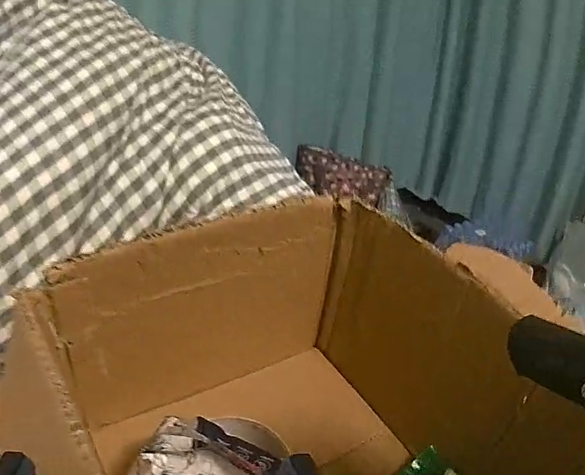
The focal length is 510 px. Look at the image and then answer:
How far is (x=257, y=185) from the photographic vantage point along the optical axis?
0.48 meters

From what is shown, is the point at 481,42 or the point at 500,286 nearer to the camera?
the point at 500,286

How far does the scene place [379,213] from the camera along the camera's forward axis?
1.164 ft

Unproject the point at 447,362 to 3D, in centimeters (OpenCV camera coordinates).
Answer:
(10.6, 7.7, 32.3)

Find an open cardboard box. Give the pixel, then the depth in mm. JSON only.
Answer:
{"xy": [191, 306], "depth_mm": 337}

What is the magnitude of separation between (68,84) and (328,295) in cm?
27.5

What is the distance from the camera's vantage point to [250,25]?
1.54 m

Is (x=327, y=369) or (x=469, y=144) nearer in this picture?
(x=327, y=369)

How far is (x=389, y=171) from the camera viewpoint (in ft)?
6.72

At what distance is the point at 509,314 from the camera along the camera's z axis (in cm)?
28.1

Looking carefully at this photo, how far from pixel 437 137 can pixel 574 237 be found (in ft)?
2.72

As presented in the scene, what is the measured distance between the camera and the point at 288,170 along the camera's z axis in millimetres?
572

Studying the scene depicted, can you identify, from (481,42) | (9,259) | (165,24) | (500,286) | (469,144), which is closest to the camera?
(500,286)

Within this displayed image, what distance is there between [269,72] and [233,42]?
0.616 ft

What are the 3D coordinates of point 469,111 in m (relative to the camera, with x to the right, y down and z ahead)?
(0.782, -0.557, 2.077)

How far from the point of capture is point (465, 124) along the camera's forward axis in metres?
2.11

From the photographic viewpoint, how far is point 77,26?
16.70 inches

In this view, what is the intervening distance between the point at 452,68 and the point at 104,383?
2.11m
